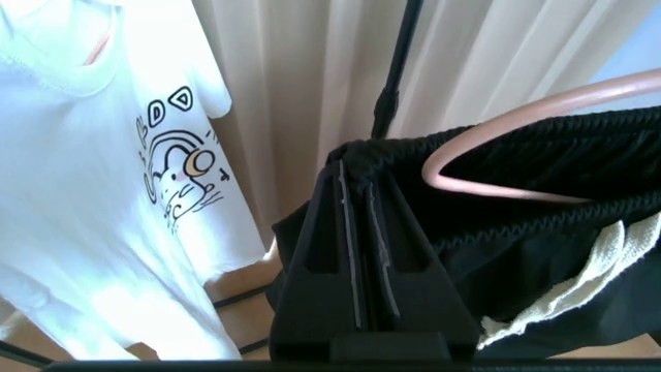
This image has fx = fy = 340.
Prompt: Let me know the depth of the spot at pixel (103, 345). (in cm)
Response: ~27.2 centimetres.

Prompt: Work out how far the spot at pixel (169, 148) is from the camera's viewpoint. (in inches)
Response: ~18.5 inches.

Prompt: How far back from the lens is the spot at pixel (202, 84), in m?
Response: ~0.534 metres.

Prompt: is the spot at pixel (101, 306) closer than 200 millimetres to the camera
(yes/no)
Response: No.

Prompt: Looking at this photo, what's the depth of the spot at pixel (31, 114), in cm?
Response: ~20.7 centimetres.

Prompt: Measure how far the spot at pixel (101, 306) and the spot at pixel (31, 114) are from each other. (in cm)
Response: ~15.1 centimetres.

